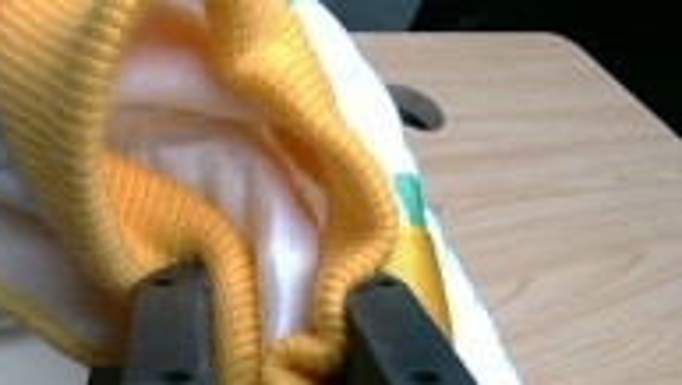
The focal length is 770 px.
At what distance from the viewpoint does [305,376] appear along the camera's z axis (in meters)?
0.094

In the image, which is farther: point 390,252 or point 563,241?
point 563,241

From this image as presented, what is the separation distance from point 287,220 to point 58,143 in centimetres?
3.2

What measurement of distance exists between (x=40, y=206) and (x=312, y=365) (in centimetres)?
4.3

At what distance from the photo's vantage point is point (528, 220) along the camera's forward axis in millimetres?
502

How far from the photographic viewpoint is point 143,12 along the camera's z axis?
0.092m

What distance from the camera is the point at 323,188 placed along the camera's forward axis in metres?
0.106

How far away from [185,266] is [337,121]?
0.028 m

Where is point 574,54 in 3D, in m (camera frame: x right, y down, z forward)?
(0.191, -0.113, 0.715)

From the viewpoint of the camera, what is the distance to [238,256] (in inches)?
4.07

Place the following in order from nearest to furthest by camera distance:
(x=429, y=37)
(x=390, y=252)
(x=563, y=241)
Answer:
(x=390, y=252), (x=563, y=241), (x=429, y=37)

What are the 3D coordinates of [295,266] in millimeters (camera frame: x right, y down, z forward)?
(-6, 10, 101)

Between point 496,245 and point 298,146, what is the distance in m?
0.379

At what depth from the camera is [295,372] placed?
0.307 ft

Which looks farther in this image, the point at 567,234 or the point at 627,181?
the point at 627,181

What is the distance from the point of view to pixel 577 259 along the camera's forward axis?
1.615 feet

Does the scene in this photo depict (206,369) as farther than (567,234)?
No

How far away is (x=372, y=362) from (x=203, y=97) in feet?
0.140

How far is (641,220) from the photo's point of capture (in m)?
0.558

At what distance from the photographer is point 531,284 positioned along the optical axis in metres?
0.455

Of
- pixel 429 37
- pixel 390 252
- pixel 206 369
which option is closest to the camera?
pixel 206 369

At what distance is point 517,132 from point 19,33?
1.678 ft

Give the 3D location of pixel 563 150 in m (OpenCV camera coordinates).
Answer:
(0.152, -0.027, 0.585)
